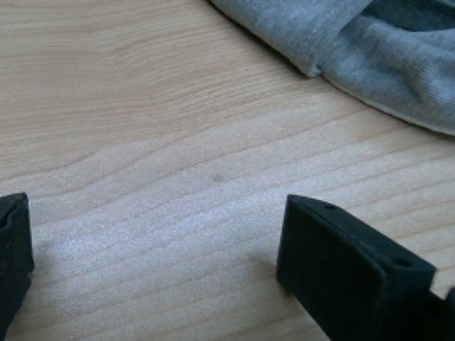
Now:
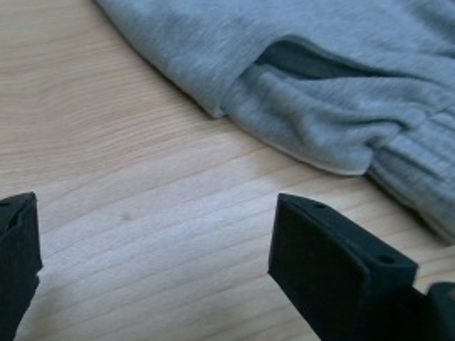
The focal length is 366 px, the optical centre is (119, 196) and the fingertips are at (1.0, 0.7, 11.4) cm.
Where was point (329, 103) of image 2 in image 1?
out of view
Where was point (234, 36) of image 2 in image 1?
out of view
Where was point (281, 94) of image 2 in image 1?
[396, 45]
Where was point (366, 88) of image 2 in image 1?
out of view
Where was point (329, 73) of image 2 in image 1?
[445, 25]
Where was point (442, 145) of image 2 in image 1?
out of view
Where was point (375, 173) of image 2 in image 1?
out of view
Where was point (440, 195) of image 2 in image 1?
out of view
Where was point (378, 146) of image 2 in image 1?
out of view
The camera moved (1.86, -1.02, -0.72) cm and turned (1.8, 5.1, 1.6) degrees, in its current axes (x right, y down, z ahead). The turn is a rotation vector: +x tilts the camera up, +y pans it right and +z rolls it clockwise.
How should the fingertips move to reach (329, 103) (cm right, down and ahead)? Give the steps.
Match in image 1: out of view, so can't triangulate
Depth: about 13.1 cm
Right of the camera = (x - centre x) * depth / focal length = (329 - 119) * 13.1 / 366 = 7.5 cm
Down from the camera = (y - centre y) * depth / focal length = (103 - 196) * 13.1 / 366 = -3.3 cm
From the fingertips = (right, down, depth) - fingertips = (7.5, -3.3, 13.1) - (1.0, 0.7, 11.4) = (6.5, -4.0, 1.7) cm
Between the fingers? no
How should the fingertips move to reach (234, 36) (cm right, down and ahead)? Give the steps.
Match in image 1: out of view, so can't triangulate
Depth: about 14.9 cm
Right of the camera = (x - centre x) * depth / focal length = (234 - 119) * 14.9 / 366 = 4.7 cm
Down from the camera = (y - centre y) * depth / focal length = (36 - 196) * 14.9 / 366 = -6.5 cm
From the fingertips = (right, down, depth) - fingertips = (4.7, -6.5, 14.9) - (1.0, 0.7, 11.4) = (3.7, -7.2, 3.5) cm
Between the fingers? no
